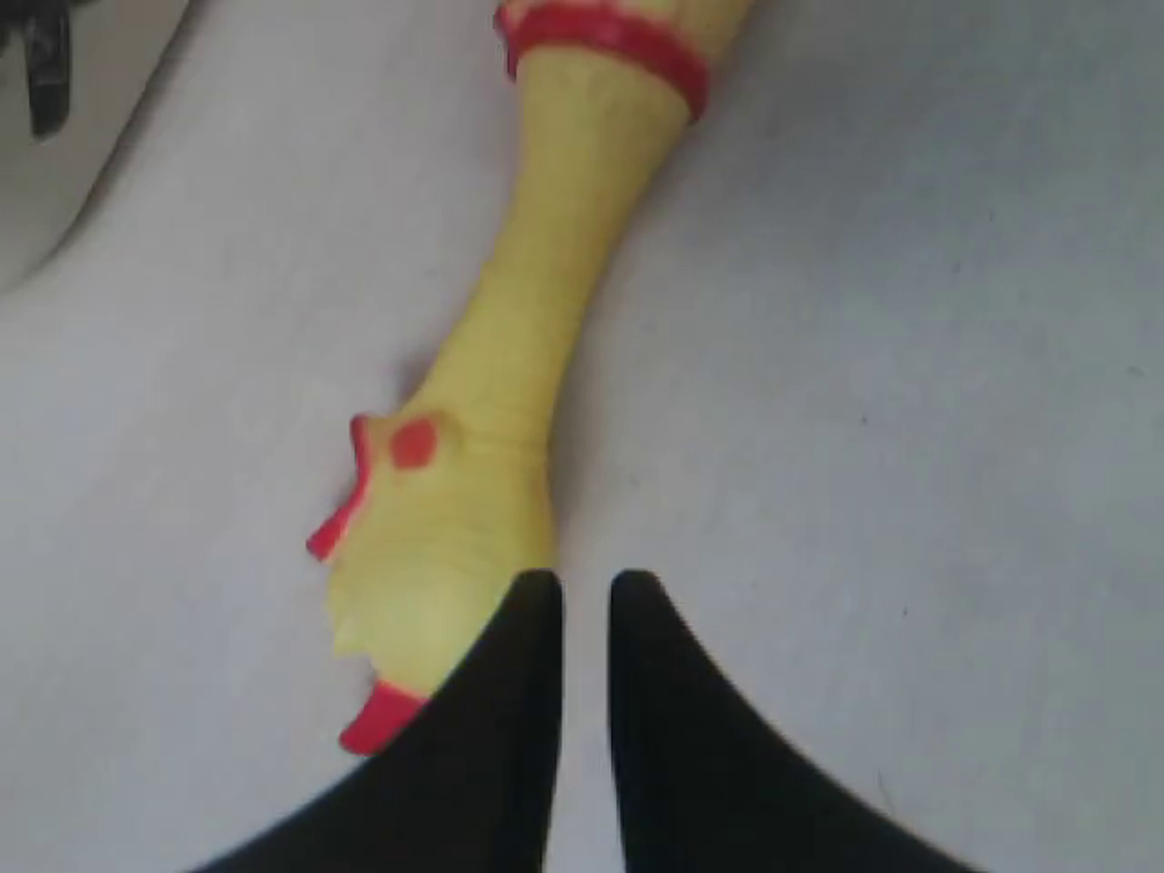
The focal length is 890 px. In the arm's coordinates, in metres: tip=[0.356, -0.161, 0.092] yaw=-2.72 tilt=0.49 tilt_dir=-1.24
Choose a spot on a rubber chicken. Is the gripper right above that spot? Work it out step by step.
Rubber chicken: at (446, 517)
Going straight down, the gripper lands at: (566, 577)
Error right in the image ≈ -0.026 m
Error up in the image ≈ 0.015 m
Image right, in the arm's axes = (cos(yaw), sin(yaw)) = (cos(-2.72), sin(-2.72)) = (-0.912, -0.409)
Image up, in the arm's axes = (-sin(yaw), cos(yaw)) = (0.409, -0.912)
Move = error right · image right + error up · image up = -0.026 · (-0.912, -0.409) + 0.015 · (0.409, -0.912) = (0.030, -0.003) m
Target = tip + move = (0.356, -0.161) + (0.030, -0.003) = (0.386, -0.164) m
Length of the move = √(0.030² + (-0.003)²) = 0.030 m
Lined up (within 0.02 m)? 0.030 ≥ 0.02, so no
